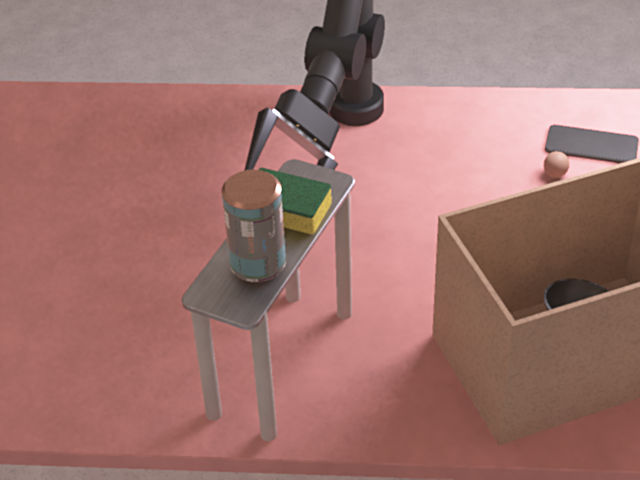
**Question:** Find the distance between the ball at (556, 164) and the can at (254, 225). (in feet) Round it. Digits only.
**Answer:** 2

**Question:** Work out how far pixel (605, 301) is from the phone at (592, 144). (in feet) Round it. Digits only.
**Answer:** 2

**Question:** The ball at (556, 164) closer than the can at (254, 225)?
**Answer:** no

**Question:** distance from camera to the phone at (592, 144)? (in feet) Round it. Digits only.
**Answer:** 6

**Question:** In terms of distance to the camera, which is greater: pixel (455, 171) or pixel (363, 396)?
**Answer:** pixel (455, 171)

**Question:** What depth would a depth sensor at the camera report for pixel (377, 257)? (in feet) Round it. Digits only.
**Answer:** 6

